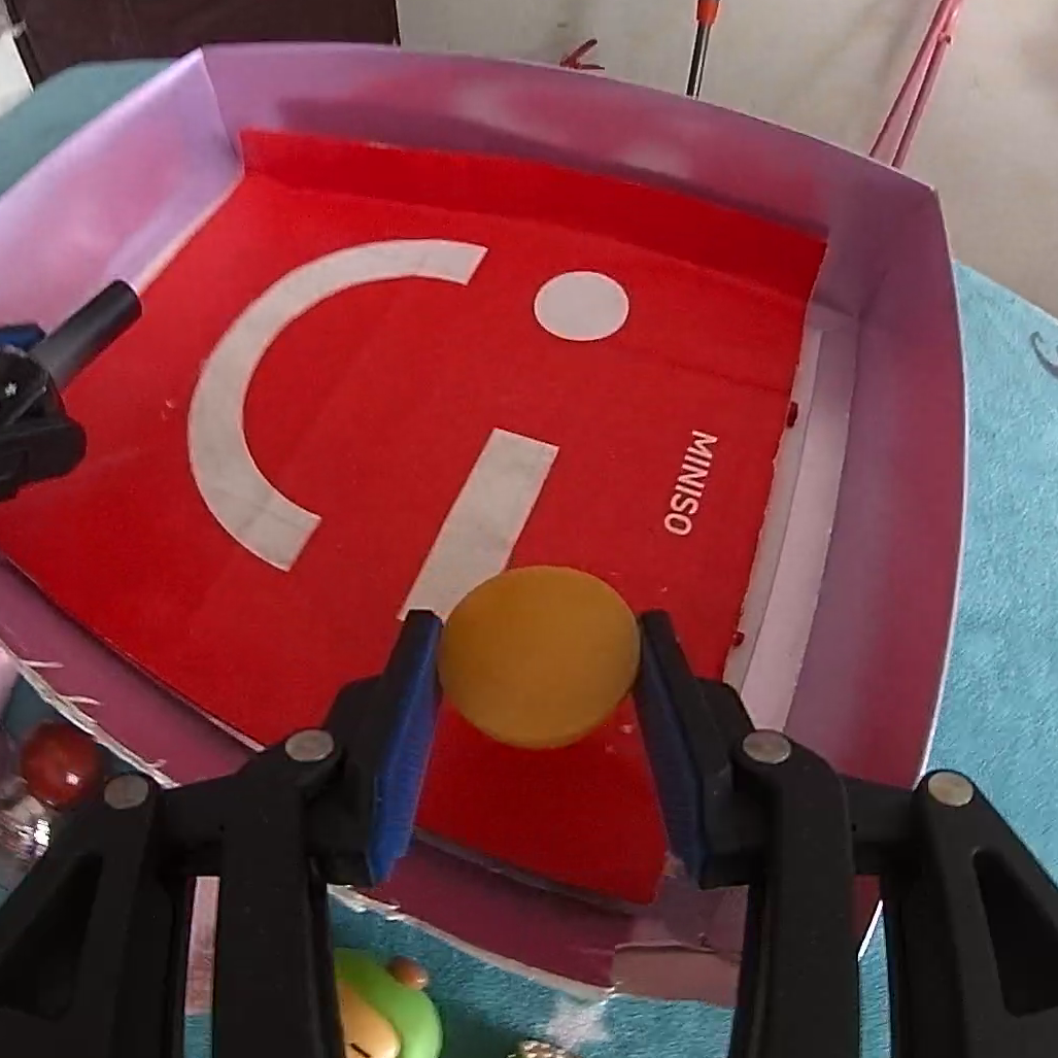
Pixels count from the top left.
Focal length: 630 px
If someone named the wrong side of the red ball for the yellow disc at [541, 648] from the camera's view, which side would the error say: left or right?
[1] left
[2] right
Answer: [1] left
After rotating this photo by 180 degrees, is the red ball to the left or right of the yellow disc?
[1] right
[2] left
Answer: [1] right
